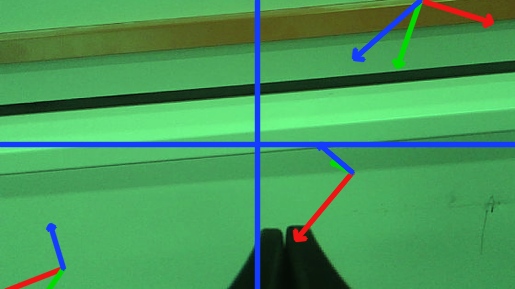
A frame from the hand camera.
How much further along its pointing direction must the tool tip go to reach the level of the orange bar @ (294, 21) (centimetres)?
The orange bar @ (294, 21) is 26.9 centimeters ahead.
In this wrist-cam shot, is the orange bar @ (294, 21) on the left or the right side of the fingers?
Right.
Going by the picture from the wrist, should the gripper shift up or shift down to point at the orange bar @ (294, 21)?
Up, in the camera frame.
